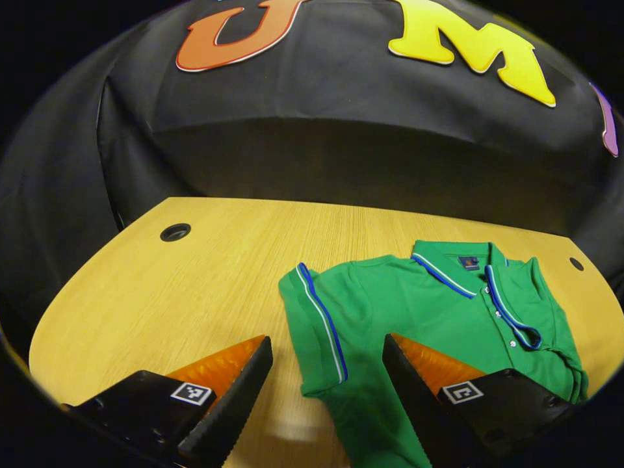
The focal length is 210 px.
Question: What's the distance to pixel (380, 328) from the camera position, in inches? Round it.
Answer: 7 in

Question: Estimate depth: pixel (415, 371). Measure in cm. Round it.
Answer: 7 cm

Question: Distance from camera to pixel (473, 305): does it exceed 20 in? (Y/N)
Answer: N

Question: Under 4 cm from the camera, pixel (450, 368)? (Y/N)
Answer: N

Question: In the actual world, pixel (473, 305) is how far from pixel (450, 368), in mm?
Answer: 174 mm

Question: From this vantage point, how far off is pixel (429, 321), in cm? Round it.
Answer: 18 cm

